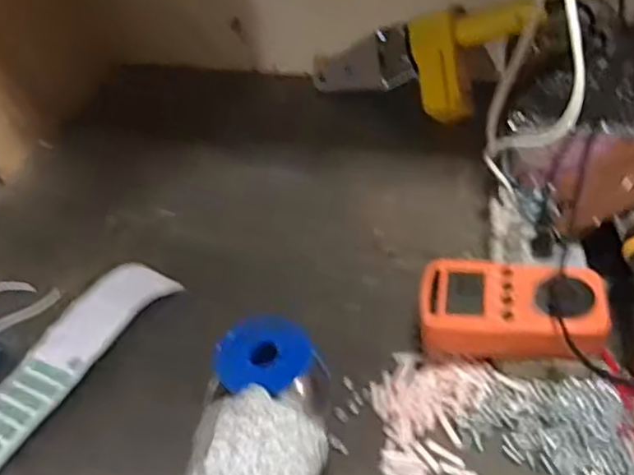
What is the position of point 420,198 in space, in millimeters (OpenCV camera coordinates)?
(102, -38, 632)

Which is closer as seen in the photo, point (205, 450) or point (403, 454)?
point (205, 450)

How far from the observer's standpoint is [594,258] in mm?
530

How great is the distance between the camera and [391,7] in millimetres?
840

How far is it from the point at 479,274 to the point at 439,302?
40mm

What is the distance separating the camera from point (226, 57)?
84.0 cm

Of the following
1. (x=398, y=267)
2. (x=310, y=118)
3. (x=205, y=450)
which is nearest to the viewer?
(x=205, y=450)

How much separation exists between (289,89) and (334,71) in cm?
6.9

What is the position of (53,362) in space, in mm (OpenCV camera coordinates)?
(-202, 97, 524)

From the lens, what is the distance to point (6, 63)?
707 millimetres

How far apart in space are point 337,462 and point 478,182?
0.307m

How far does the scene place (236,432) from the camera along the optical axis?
365 millimetres

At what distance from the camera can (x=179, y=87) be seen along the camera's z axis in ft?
2.574

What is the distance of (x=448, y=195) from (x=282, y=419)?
322 mm

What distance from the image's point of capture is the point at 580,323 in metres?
0.431

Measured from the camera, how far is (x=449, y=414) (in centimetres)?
46.2

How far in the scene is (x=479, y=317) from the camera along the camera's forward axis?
44.8 cm

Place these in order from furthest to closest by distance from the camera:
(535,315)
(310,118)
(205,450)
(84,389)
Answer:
(310,118) → (84,389) → (535,315) → (205,450)

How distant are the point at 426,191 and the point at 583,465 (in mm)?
302

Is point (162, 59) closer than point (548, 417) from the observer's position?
No

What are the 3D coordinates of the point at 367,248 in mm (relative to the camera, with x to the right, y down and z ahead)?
(48, 10, 599)

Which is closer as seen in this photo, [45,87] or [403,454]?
[403,454]

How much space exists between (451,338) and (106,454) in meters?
0.267
